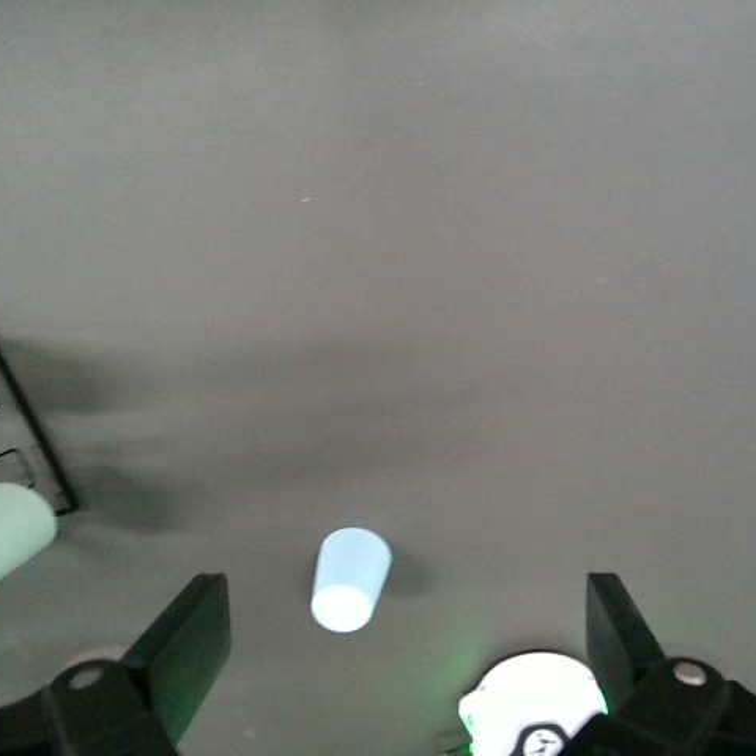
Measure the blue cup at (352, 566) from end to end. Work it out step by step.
Physical span ~ 10.7 cm
Endpoints: (336, 632), (362, 528)
Apparent span = sqrt((362 - 336)**2 + (632 - 528)**2) = 107 px
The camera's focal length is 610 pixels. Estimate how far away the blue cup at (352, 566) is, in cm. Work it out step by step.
Depth = focal length * physical span / apparent span = 610 * 10.7 / 107 = 61.0 cm
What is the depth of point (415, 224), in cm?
53.1
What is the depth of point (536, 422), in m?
0.600
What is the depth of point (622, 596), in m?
0.133
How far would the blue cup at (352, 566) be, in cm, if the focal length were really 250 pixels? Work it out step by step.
Depth = focal length * physical span / apparent span = 250 * 10.7 / 107 = 25.0 cm
